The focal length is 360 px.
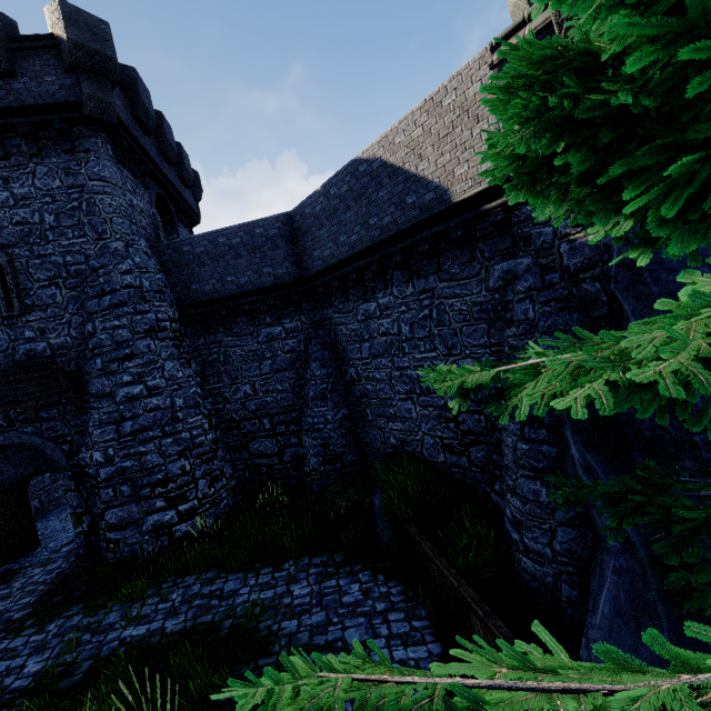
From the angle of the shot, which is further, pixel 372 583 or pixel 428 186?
pixel 428 186

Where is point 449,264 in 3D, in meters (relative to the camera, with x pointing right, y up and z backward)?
(2.38, 2.30, -9.03)

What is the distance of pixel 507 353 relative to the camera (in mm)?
7742

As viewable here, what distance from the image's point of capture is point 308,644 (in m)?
6.34

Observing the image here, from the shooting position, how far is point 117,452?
36.9ft

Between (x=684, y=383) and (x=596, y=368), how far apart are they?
0.70 metres

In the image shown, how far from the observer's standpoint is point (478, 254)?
8375 millimetres

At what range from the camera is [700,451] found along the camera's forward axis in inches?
189

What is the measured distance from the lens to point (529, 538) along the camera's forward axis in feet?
22.6

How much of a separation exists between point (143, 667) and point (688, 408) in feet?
31.0

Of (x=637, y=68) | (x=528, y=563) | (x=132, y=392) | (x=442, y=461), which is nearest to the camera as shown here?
(x=637, y=68)

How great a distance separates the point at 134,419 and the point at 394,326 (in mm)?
8709

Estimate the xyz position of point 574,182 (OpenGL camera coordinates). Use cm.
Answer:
(129, 101, -208)

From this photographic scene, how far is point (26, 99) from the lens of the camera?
36.2ft

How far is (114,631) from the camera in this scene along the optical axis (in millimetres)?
7941

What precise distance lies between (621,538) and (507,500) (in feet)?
15.0

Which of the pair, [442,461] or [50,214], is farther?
[50,214]

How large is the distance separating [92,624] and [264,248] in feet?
39.1

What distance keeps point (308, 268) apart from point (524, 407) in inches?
465

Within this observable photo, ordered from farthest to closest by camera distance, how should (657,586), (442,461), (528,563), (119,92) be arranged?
(119,92), (442,461), (528,563), (657,586)

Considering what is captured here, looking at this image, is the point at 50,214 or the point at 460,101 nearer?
the point at 460,101

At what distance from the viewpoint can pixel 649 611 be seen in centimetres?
479

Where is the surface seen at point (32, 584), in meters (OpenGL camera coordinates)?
(-9.58, -6.81, -10.55)
